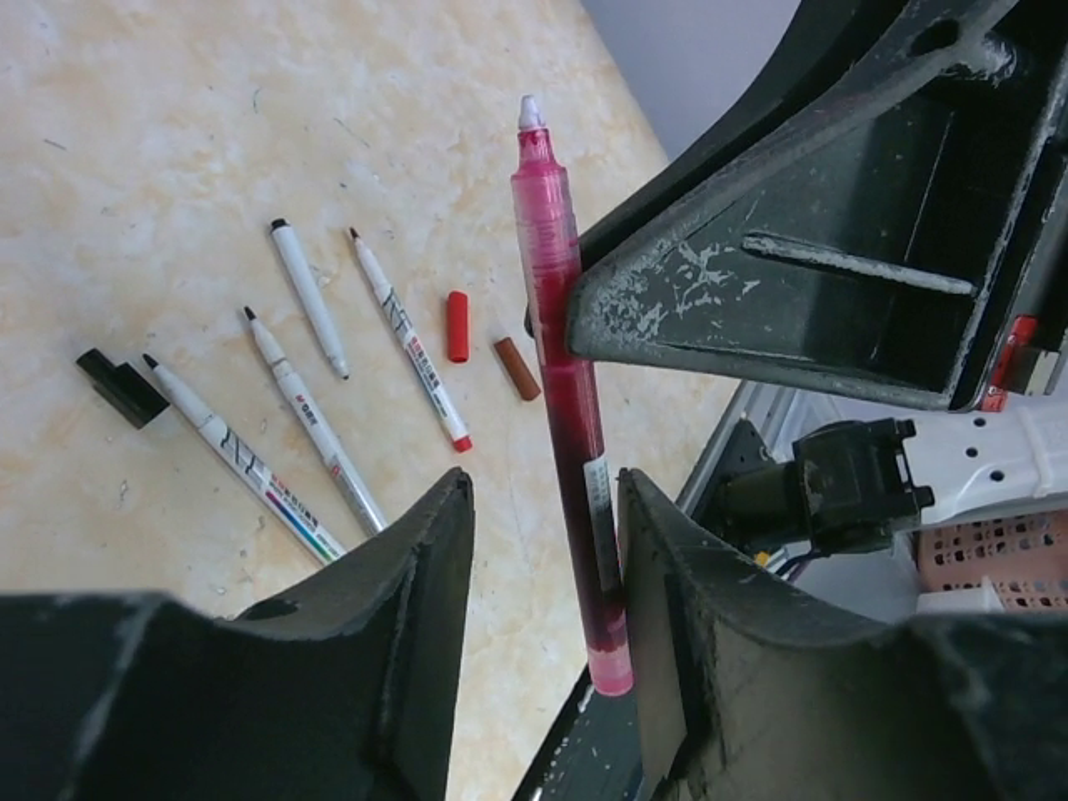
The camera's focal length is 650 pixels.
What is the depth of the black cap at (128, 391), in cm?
23.3
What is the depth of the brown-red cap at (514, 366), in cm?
40.9
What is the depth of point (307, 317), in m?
0.321
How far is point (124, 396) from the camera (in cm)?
24.4
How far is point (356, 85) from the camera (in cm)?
38.9
